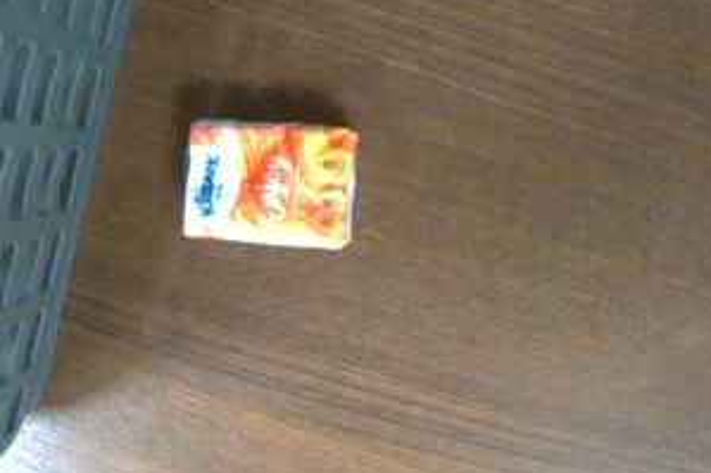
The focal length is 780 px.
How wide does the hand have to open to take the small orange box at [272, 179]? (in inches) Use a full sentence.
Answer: The small orange box at [272, 179] is roughly 2.1 in across.
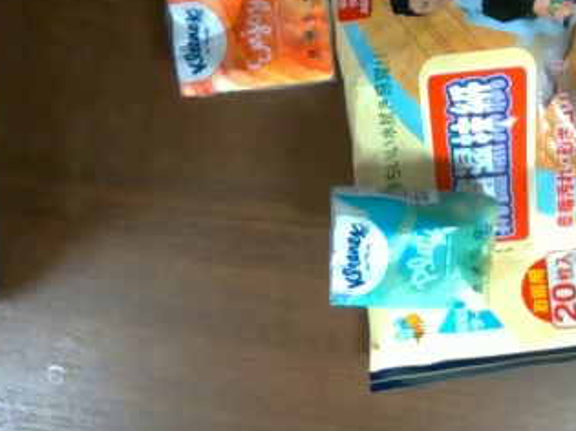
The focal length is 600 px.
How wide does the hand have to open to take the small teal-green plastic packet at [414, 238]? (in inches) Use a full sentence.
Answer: The small teal-green plastic packet at [414, 238] is roughly 2.0 in across.
